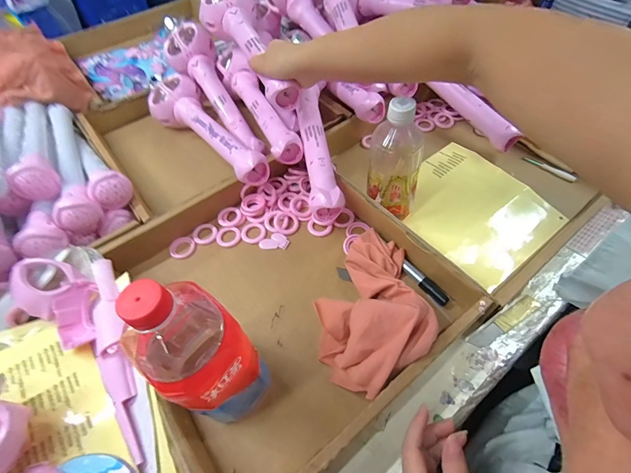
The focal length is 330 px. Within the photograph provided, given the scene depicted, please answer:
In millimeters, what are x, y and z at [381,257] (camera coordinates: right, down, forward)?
(88, 28, 438)

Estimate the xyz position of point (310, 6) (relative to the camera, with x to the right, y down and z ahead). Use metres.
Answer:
(-0.010, -0.441, 0.624)

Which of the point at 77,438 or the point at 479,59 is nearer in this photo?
the point at 479,59

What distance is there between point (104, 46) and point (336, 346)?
0.956 metres

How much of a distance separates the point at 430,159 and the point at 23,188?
0.608m

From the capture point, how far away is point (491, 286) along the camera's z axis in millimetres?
433

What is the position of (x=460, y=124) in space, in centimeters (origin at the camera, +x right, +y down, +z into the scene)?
(27.7, -21.5, 62.3)

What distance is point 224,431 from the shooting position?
35.3 centimetres

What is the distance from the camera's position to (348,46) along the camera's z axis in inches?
13.74

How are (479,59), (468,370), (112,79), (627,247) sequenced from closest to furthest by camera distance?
(627,247) < (479,59) < (468,370) < (112,79)

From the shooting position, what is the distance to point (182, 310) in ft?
1.037

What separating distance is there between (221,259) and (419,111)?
0.477 m

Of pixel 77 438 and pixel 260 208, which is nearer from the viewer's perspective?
pixel 77 438

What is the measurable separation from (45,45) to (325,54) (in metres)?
0.562

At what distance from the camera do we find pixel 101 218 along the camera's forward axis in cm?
46.1

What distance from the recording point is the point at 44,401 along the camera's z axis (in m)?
0.345

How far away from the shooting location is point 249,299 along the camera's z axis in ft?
1.458

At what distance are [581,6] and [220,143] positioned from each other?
0.649 metres

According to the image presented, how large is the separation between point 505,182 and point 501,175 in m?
0.014

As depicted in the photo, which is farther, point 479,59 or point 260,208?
point 260,208

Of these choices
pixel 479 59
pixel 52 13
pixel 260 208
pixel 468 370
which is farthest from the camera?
pixel 52 13

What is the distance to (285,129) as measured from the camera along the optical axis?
0.510 metres

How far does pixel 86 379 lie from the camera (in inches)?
14.18
